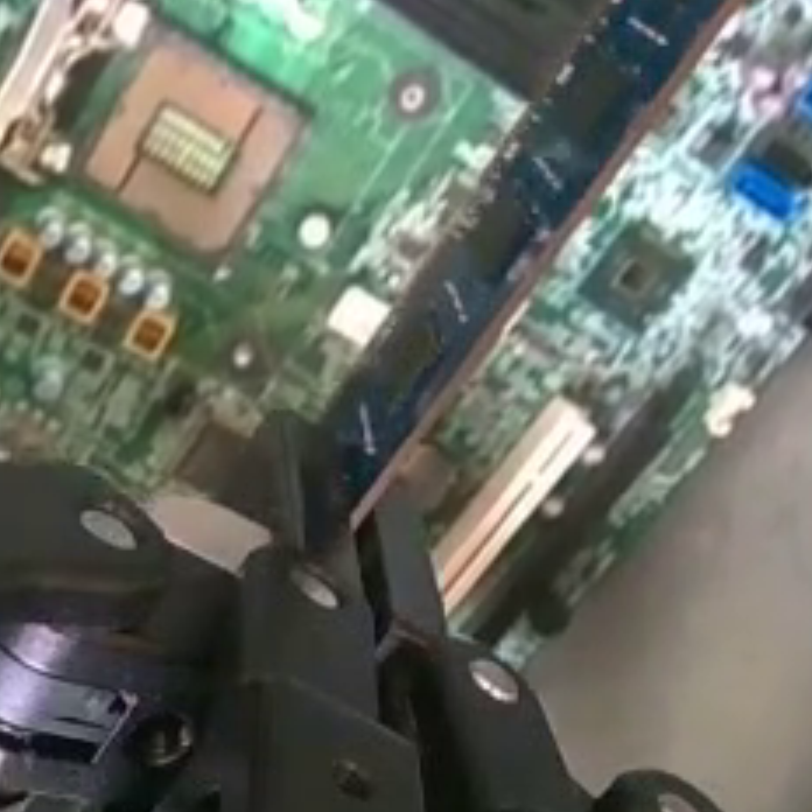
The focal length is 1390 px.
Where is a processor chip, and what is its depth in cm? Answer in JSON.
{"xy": [194, 145], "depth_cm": 32.8}
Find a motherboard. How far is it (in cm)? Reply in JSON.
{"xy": [155, 75], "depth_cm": 31.7}
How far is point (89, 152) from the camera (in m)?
0.327
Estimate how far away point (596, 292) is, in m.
0.347
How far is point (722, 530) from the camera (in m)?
0.353
